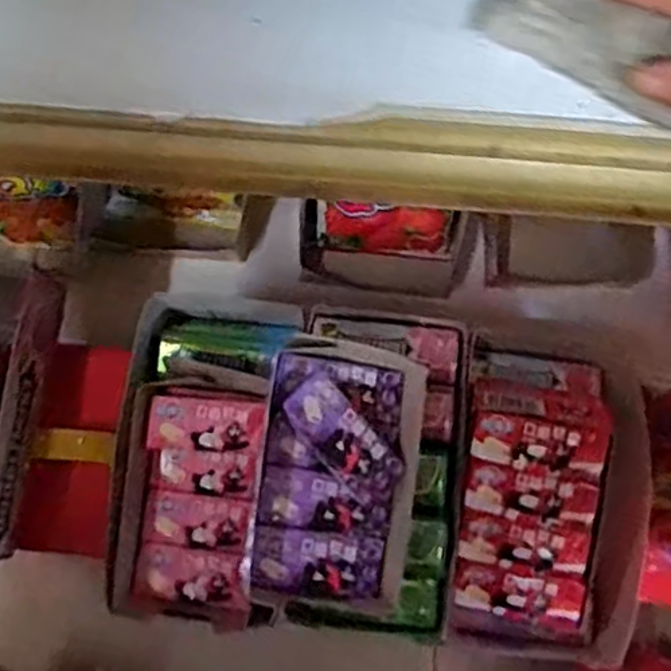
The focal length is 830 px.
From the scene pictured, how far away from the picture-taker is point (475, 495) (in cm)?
43.6

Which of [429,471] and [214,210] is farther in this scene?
[214,210]

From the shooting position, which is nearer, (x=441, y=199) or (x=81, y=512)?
(x=441, y=199)

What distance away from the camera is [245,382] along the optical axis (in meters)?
0.464

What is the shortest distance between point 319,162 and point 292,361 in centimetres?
11.0

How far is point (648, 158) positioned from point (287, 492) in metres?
0.231

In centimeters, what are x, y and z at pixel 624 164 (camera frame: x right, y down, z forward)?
(12.5, -7.4, 35.3)

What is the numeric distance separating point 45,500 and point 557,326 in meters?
0.367

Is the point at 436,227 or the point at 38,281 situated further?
the point at 436,227

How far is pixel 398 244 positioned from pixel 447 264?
4.2 cm

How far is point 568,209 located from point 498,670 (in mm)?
469

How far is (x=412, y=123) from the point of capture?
344 mm

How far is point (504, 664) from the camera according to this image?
70.8 centimetres

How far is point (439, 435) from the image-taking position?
45.2 cm

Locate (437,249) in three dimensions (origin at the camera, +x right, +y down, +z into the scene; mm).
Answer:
(73, -62, 588)

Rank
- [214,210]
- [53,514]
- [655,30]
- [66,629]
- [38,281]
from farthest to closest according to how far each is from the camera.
[66,629] → [214,210] → [53,514] → [38,281] → [655,30]

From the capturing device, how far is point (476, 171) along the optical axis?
36.0cm

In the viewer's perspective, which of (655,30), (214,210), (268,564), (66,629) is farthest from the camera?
(66,629)

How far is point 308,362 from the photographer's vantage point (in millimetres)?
426

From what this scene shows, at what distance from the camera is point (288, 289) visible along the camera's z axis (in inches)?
23.37

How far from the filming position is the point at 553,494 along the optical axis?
0.431 metres

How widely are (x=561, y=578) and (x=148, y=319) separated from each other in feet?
0.842

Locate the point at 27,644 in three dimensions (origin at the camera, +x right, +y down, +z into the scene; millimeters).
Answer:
(-243, 240, 696)
